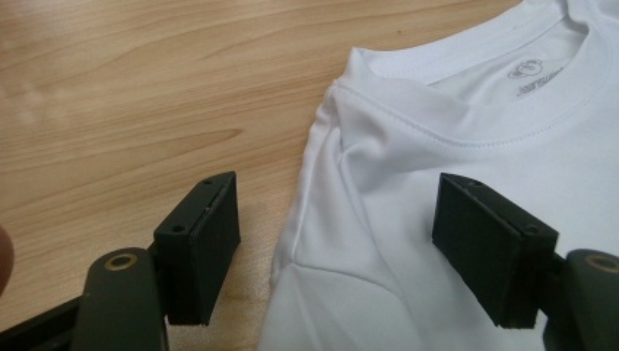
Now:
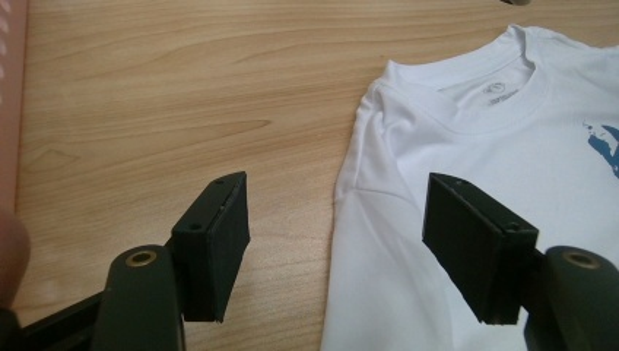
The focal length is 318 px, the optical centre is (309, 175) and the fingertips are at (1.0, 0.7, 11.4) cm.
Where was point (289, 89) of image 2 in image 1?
[270, 86]
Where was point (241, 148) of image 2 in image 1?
[199, 170]
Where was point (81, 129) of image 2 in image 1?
[1, 157]
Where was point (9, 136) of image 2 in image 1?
out of view
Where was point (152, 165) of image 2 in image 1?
[78, 201]
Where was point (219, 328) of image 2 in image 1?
out of view
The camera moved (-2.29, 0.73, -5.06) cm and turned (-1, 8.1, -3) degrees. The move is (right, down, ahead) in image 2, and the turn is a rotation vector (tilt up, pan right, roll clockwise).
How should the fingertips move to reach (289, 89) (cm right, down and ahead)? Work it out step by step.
Same point in image 1: (270, 86)
Lens distortion: small
Corrected for the turn = (270, 86) rotated by (1, -8.1, 3) degrees = (228, 74)
Disparity in x = 228 − 289 = -61 px
Pixels from centre = 228 − 309 = -81 px
Depth = (focal length × move right − pixels from centre × move ahead) / disparity = (318 × (-2.29) − (-81) × (-5.06)) / (-61) = (-728.22 − 409.86) / (-61) = -1138.08 / (-61) = 18.7 cm
Right of the camera = (x − centre x) × depth / focal length = (289 − 309) × 18.7 / 318 = -1.2 cm
Down from the camera = (y − centre y) × depth / focal length = (89 − 175) × 18.7 / 318 = -5.1 cm
Offset = (right, down, depth) − fingertips = (-1.2, -5.1, 18.7) − (1.0, 0.7, 11.4) = (-2.2, -5.8, 7.3) cm
Would the fingertips close on that exact spot? no
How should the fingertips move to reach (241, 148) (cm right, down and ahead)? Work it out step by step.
Same point in image 1: (199, 170)
Lens distortion: small
Corrected for the turn = (199, 170) rotated by (1, -8.1, 3) degrees = (146, 157)
Disparity in x = 146 − 241 = -95 px
Pixels from centre = 146 − 309 = -163 px
Depth = (focal length × move right − pixels from centre × move ahead) / disparity = (318 × (-2.29) − (-163) × (-5.06)) / (-95) = (-728.22 − 824.78) / (-95) = -1553 / (-95) = 16.3 cm
Right of the camera = (x − centre x) × depth / focal length = (241 − 309) × 16.3 / 318 = -3.5 cm
Down from the camera = (y − centre y) × depth / focal length = (148 − 175) × 16.3 / 318 = -1.4 cm
Offset = (right, down, depth) − fingertips = (-3.5, -1.4, 16.3) − (1.0, 0.7, 11.4) = (-4.5, -2.1, 4.9) cm
Would the fingertips close on that exact spot? no
